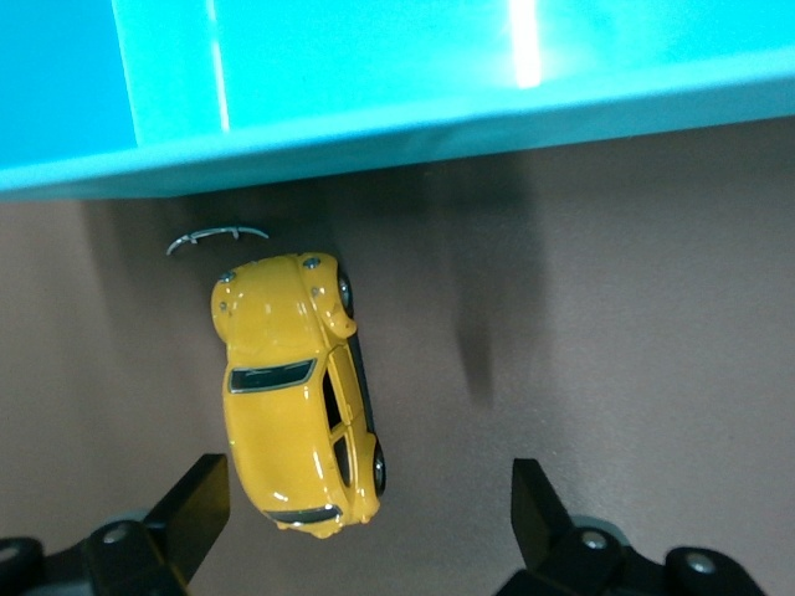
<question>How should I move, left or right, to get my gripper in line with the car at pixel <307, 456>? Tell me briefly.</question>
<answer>I'm going with left.</answer>
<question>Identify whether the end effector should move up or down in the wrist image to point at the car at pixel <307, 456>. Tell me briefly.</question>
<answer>Move up in the image.</answer>
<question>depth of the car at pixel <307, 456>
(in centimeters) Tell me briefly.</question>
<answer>That's 15.6 cm.</answer>
